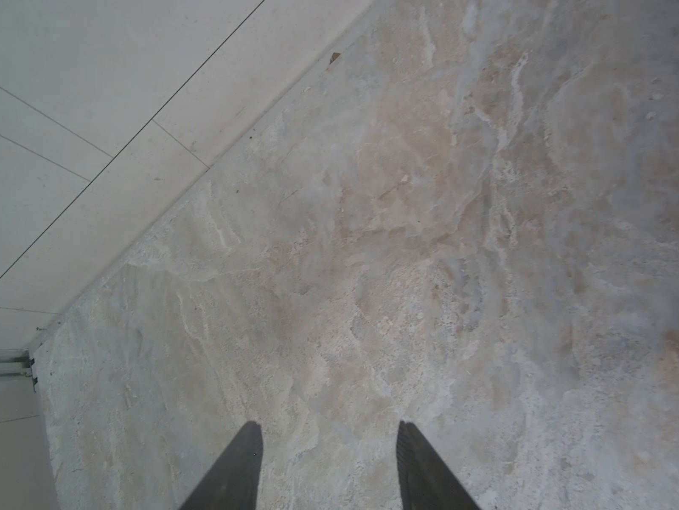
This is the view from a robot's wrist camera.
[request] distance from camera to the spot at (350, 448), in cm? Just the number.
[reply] 22.8
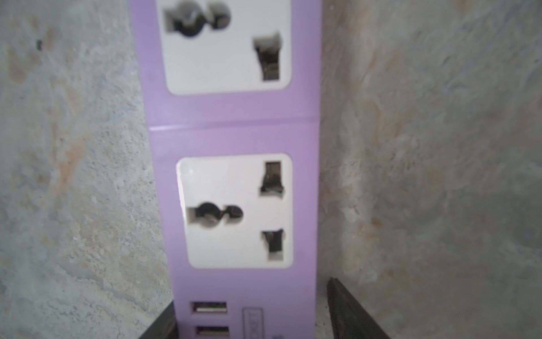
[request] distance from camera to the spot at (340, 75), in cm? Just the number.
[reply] 8.2
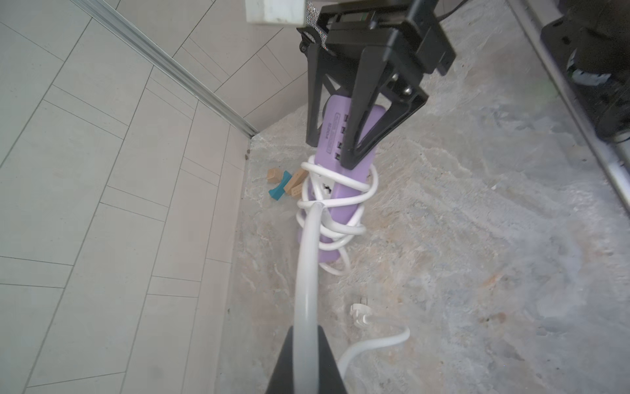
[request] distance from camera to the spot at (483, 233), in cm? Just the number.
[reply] 32.1
